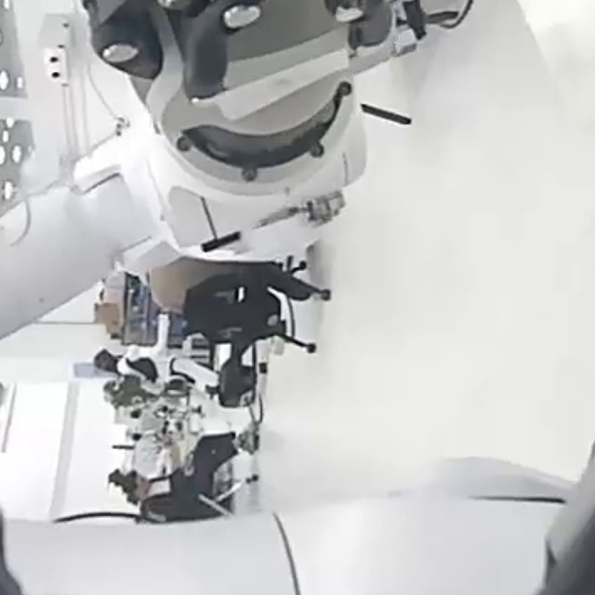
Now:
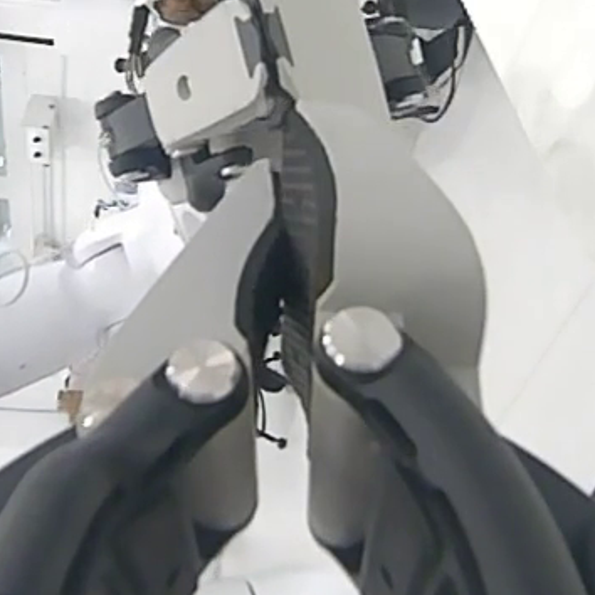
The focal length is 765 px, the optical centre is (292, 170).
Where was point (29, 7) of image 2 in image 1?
out of view
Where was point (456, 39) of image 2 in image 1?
out of view
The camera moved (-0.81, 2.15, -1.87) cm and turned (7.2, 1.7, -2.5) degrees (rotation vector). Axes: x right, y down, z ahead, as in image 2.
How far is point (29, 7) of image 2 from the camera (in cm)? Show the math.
Same point in image 1: out of view, so can't triangulate
Estimated depth ≈ 576.5 cm
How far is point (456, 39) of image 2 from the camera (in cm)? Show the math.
Same point in image 1: out of view, so can't triangulate
Estimated depth ≈ 236.4 cm
